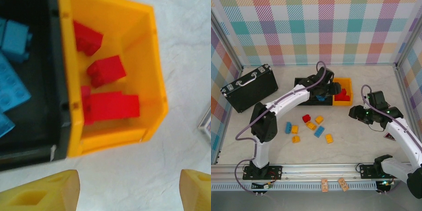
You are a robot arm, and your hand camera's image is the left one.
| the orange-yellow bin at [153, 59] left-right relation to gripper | right |
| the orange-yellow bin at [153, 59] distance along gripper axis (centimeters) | 17.1 |
